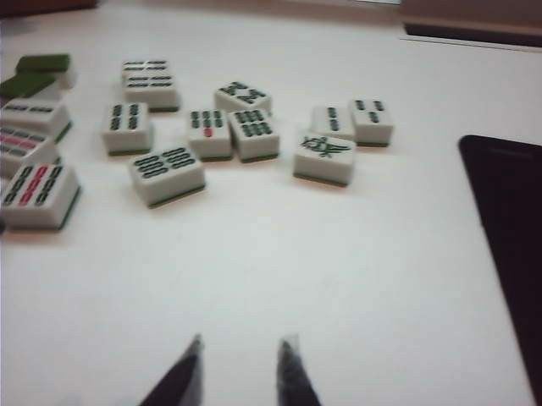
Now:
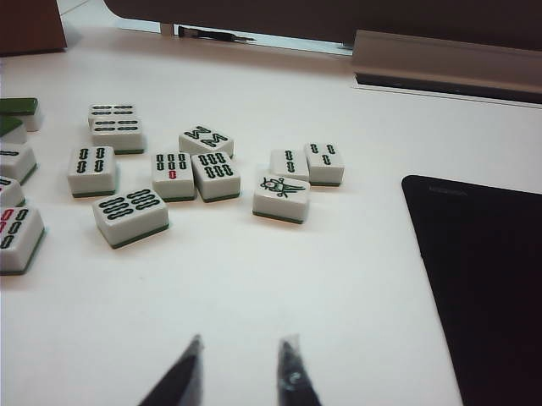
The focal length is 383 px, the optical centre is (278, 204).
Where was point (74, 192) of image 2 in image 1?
[108, 150]
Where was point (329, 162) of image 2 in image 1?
[376, 120]
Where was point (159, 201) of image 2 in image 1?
[195, 161]
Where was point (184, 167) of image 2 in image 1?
[219, 124]
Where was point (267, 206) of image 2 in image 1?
[308, 167]
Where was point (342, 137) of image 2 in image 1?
[390, 93]
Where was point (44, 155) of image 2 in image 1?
[78, 112]
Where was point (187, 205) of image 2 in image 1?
[224, 164]
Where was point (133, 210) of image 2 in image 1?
[168, 169]
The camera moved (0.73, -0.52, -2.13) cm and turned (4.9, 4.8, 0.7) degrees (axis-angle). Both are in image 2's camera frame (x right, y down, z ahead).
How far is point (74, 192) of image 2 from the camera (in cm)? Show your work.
Same point in image 1: (108, 150)
Lens distortion: small
Corrected for the turn = (108, 150) rotated by (-4.9, -4.8, -0.7) degrees = (69, 184)
Shift in y = 184 - 192 = -8 px, too small to triangulate
Depth ~ 30.9 cm
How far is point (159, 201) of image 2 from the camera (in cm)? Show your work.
Same point in image 1: (195, 161)
Lens distortion: small
Corrected for the turn = (195, 161) rotated by (-4.9, -4.8, -0.7) degrees = (161, 195)
Shift in y = 195 - 201 = -6 px, too small to triangulate
Depth ~ 28.5 cm
